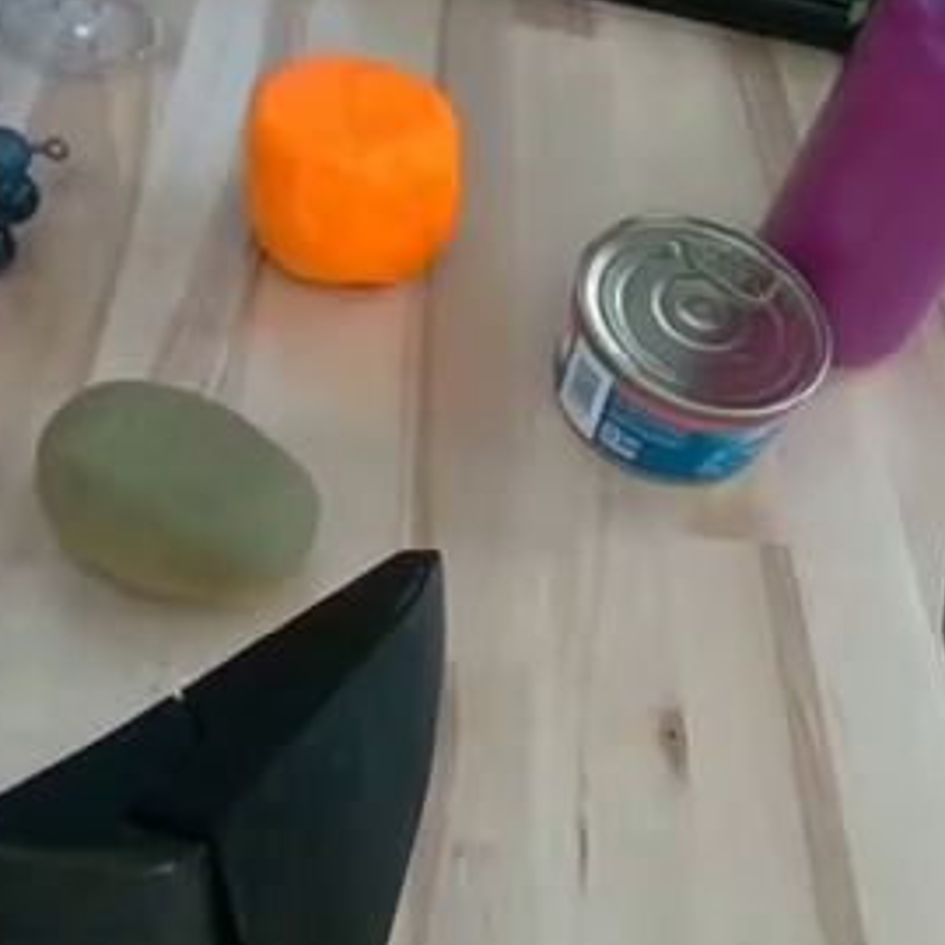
Would pushing the orange fruit near <351, 183> away from the green fruit near <173, 491> send it rightward in this image? Answer: yes
Rotate this picture by 180°. Which side is the tin can near <694, 355> on relative to the orange fruit near <351, 183>, left or right? Answer: left
If this photo were rotated 90 degrees clockwise, would the tin can near <694, 355> be below or above the green fruit near <173, 491>? Answer: below
